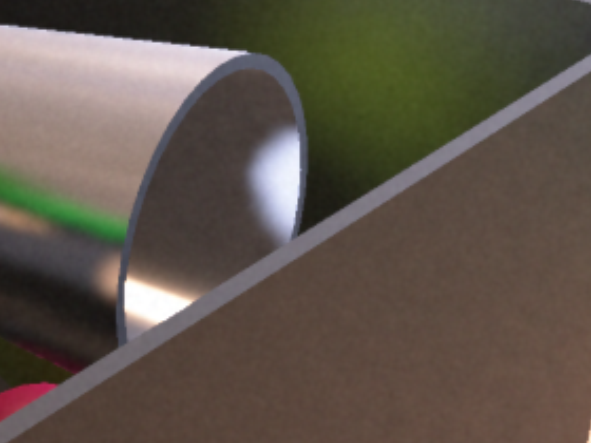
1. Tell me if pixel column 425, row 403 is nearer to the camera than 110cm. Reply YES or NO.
YES
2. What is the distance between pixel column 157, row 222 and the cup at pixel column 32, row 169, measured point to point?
6.4cm
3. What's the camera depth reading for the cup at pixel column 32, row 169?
43.8cm
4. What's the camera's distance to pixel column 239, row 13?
59.3cm
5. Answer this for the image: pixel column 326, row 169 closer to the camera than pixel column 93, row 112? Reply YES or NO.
NO
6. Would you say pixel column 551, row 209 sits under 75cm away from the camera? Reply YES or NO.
YES
